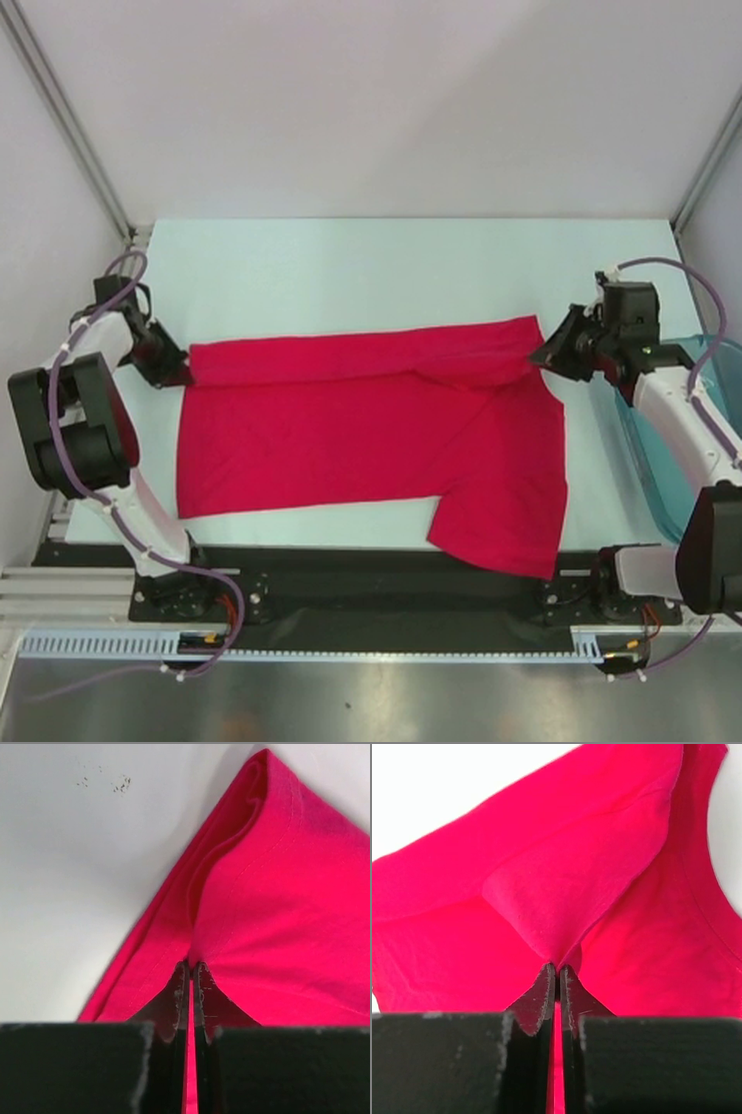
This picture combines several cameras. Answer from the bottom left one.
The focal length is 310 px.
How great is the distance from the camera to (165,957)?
6.99 inches

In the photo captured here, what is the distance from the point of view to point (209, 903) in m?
0.160

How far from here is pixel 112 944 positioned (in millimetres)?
168

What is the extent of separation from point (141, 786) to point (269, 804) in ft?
0.183

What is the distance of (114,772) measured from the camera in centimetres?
12.3

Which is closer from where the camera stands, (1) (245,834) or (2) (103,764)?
(2) (103,764)

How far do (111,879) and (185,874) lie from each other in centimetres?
3.6

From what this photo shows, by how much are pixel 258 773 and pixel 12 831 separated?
10.5 cm

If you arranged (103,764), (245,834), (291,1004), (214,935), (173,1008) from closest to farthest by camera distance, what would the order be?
(173,1008), (103,764), (245,834), (214,935), (291,1004)

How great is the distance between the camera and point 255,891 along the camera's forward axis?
16.7 cm

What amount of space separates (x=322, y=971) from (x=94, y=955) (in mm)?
159

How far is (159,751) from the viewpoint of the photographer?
12.3 cm

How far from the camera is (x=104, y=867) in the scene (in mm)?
143

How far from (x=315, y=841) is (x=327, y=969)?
0.351 ft

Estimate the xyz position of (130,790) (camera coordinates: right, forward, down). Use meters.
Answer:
(-0.023, 0.128, -0.057)

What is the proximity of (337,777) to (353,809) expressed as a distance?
0.070ft

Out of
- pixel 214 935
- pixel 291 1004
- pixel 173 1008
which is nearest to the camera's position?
pixel 173 1008

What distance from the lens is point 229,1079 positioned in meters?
0.031

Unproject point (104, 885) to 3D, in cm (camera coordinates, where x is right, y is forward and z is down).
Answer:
(-3.8, 14.8, -2.1)

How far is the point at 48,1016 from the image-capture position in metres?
0.186

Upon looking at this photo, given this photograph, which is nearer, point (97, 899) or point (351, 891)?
point (97, 899)

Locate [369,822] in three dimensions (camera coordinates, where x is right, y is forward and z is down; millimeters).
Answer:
(102, 167, -59)
